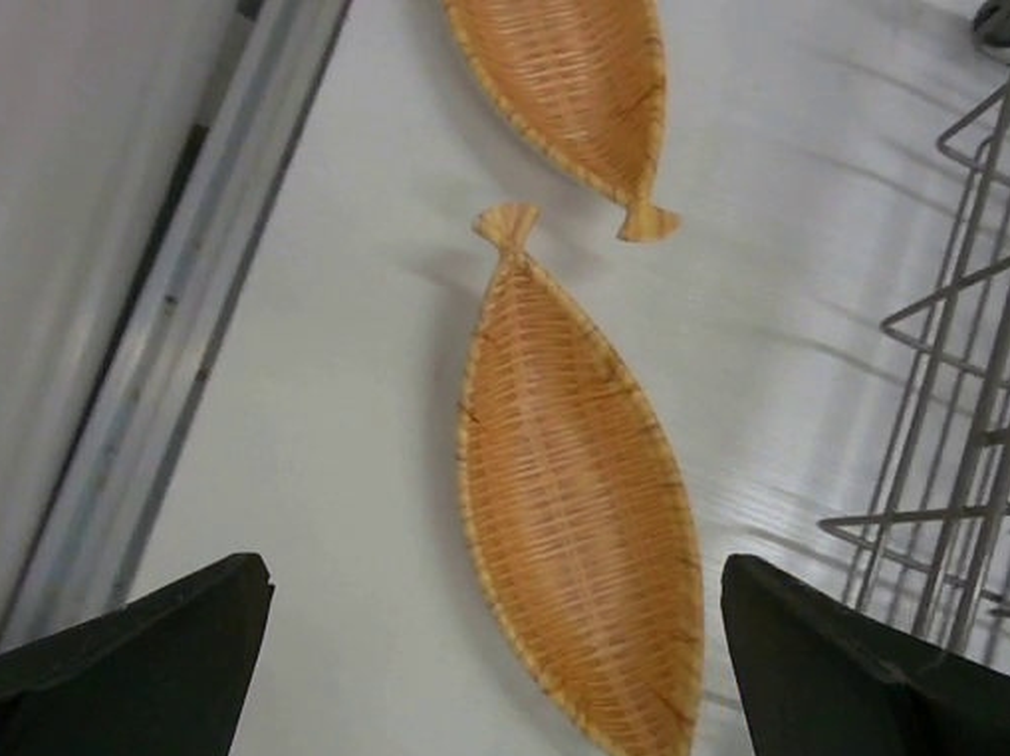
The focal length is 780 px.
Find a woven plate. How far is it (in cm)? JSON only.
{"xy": [572, 491], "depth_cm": 38.4}
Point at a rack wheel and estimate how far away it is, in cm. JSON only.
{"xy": [1009, 30], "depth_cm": 44.5}
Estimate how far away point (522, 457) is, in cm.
38.1
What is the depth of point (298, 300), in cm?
38.0
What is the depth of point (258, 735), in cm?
35.8
